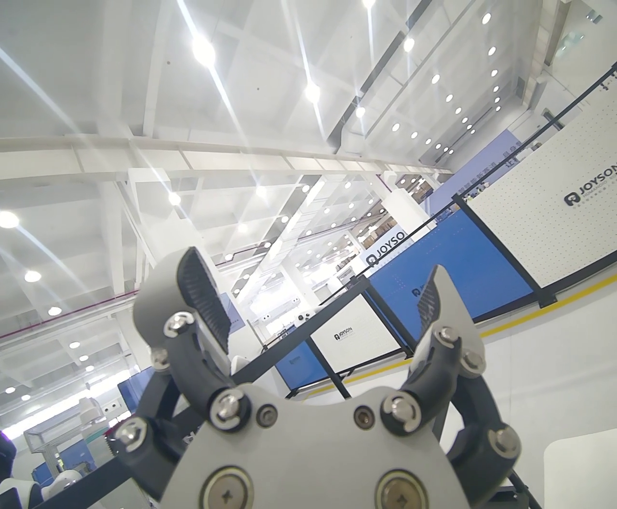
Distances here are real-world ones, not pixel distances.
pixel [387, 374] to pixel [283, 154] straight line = 7.20 m
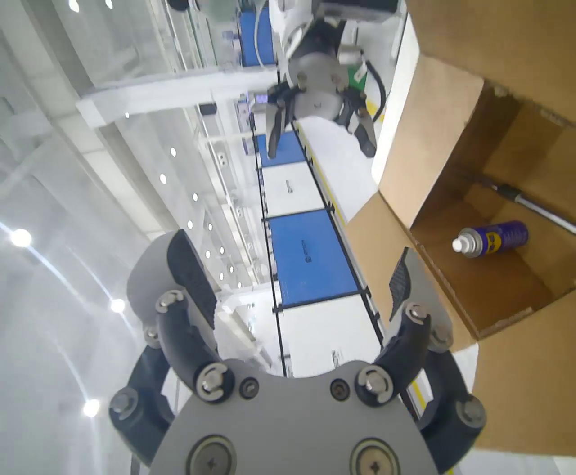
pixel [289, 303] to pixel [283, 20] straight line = 2.50 m
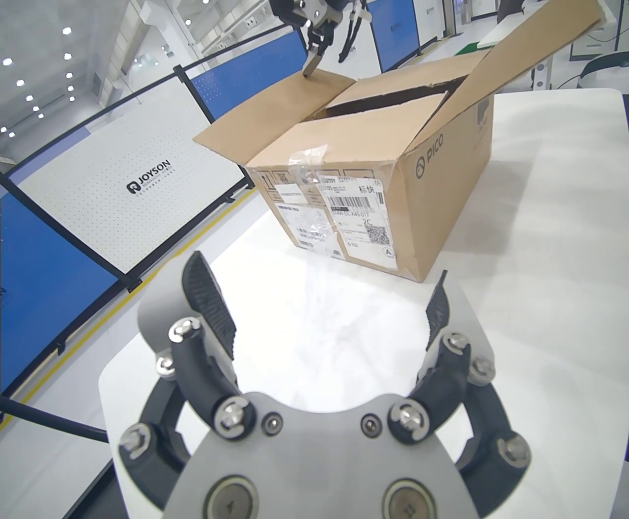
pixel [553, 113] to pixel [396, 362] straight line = 0.55 m
